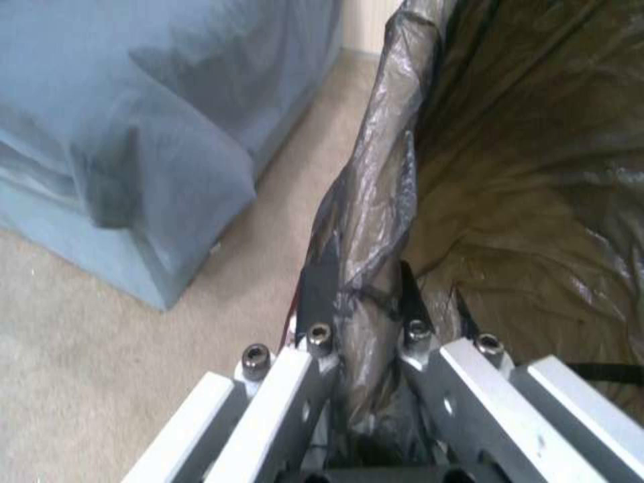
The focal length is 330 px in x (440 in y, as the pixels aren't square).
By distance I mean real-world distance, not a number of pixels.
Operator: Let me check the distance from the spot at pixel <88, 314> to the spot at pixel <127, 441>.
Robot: About 7.4 inches, straight-line.
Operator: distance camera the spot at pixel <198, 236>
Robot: Looks like 15.3 inches.
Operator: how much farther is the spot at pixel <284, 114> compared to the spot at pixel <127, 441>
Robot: The spot at pixel <284, 114> sits 6.9 inches further back.
